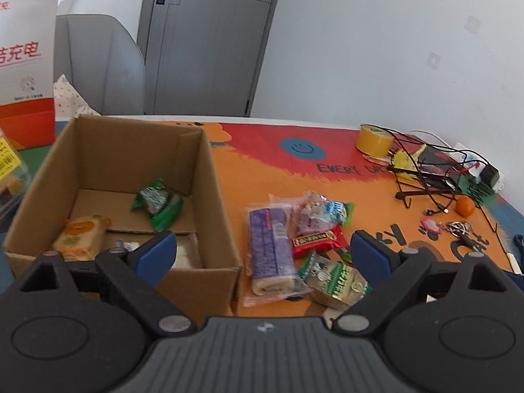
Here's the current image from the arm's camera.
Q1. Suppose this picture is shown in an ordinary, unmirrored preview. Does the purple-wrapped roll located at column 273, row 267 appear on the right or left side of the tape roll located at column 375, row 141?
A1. left

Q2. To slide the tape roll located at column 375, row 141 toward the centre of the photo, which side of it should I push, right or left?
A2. right

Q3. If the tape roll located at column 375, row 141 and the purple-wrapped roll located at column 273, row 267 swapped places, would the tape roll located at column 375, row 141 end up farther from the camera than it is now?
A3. no

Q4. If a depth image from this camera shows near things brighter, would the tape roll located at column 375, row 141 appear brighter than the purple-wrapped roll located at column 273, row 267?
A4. no

